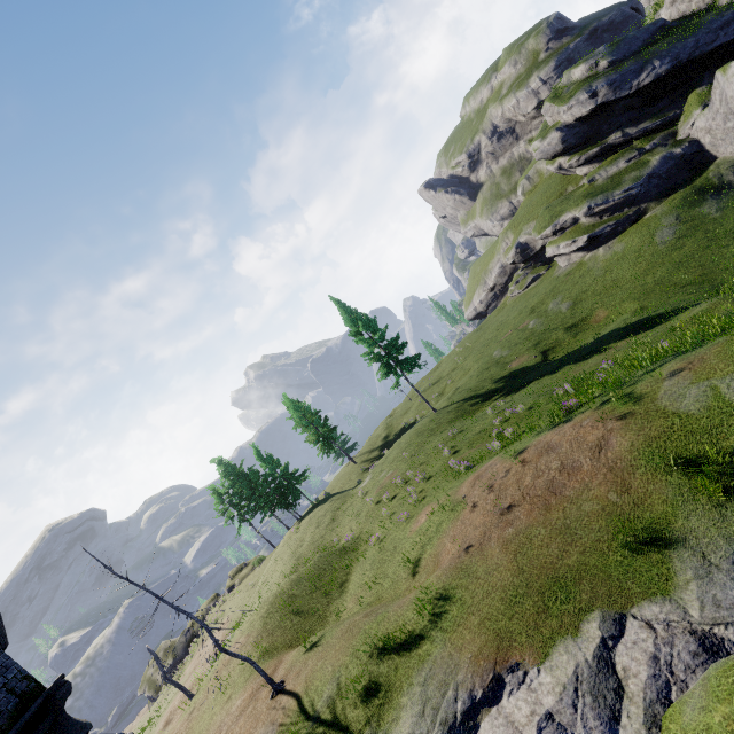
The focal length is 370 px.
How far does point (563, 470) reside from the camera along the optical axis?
11.9 metres

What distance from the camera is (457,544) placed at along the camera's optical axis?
13.6m

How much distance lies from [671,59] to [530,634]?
4661 cm

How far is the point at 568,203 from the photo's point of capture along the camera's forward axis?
40.8 metres

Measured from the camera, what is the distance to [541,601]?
9.15m

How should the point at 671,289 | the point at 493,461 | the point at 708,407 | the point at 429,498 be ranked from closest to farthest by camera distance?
1. the point at 708,407
2. the point at 493,461
3. the point at 429,498
4. the point at 671,289

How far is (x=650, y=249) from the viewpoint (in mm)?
31656

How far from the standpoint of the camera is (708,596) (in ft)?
23.7

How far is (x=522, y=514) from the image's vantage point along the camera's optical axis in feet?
39.1

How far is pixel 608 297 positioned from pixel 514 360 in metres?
9.36

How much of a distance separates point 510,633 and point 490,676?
40.9 inches

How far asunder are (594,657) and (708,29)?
4797 cm

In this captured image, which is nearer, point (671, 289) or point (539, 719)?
point (539, 719)

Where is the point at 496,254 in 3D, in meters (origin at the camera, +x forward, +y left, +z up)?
(57.94, -20.37, 17.83)

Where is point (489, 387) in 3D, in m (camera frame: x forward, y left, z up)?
(33.34, -11.10, -1.82)

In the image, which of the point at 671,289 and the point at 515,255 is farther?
the point at 515,255

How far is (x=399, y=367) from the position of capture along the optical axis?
118ft

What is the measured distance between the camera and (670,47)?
32.3m

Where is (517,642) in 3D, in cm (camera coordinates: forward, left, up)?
(870, -358, -654)

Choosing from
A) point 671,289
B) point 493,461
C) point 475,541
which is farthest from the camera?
point 671,289

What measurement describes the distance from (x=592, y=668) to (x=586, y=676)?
0.20m

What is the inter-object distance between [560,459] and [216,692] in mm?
19413

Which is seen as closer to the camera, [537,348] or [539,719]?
[539,719]
